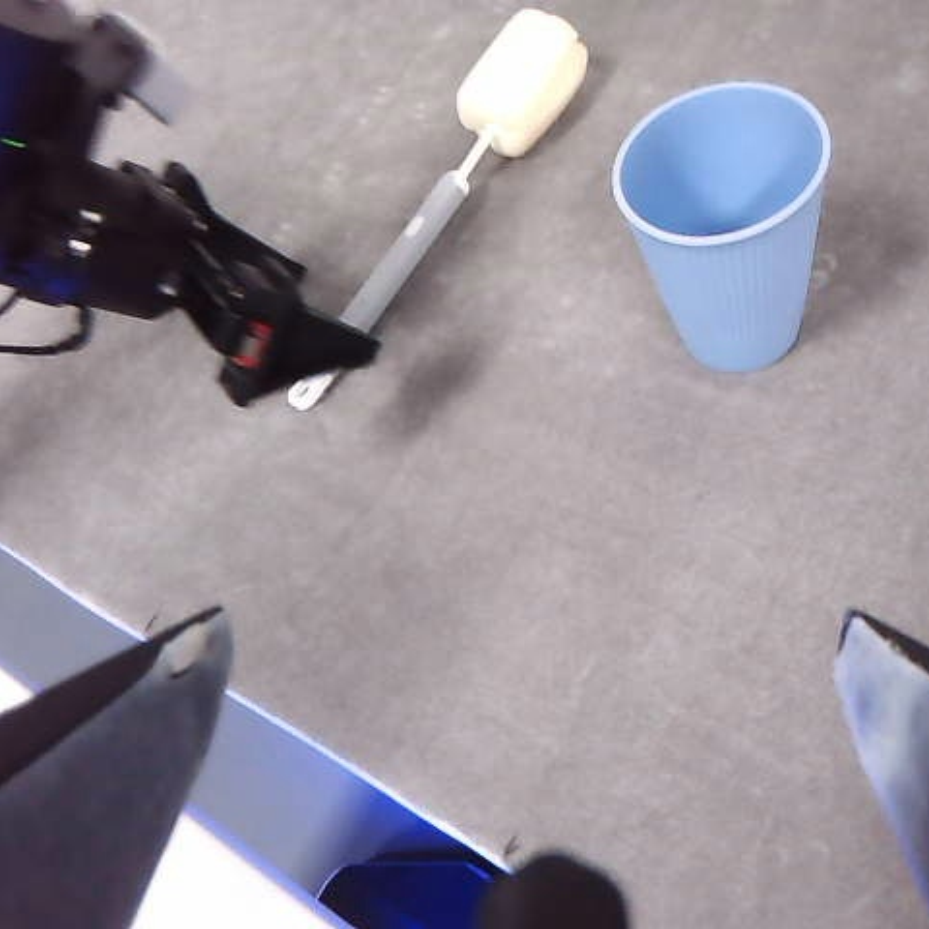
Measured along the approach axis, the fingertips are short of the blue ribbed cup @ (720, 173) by 11.2 inches.
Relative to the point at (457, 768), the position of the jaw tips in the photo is higher.
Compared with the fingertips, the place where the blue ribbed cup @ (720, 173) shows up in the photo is higher.
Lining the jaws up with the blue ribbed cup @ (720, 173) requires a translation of 3.1 inches right and 2.0 inches up.
